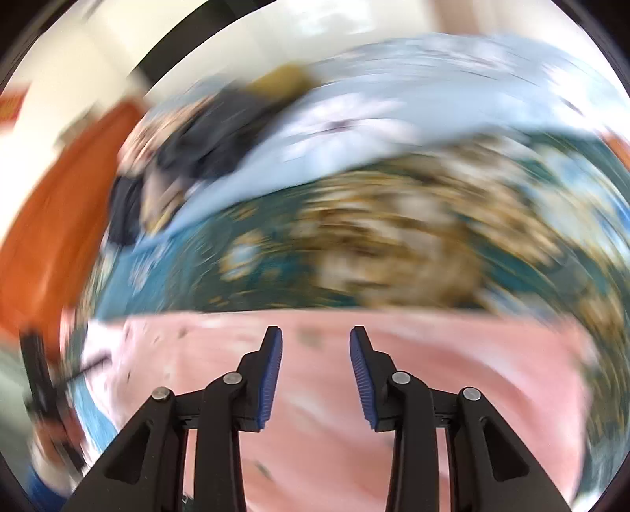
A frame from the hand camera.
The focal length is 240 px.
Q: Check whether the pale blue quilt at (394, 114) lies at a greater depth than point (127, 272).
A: Nope
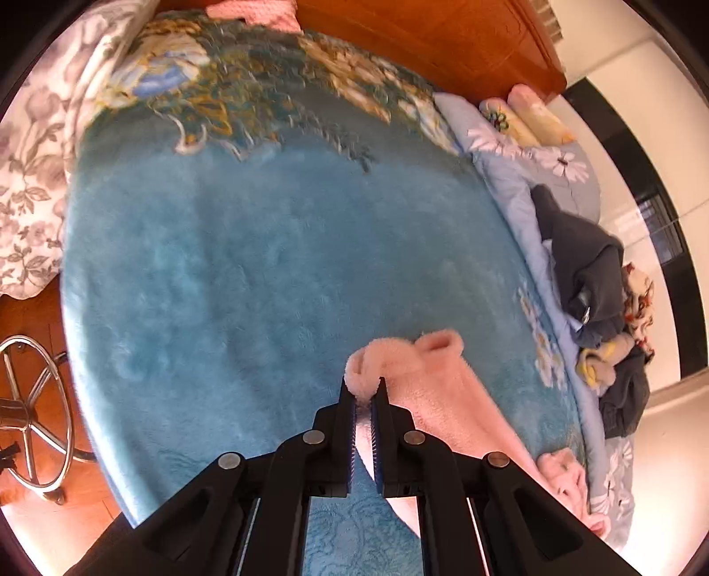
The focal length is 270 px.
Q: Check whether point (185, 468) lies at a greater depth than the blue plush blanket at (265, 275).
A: Nope
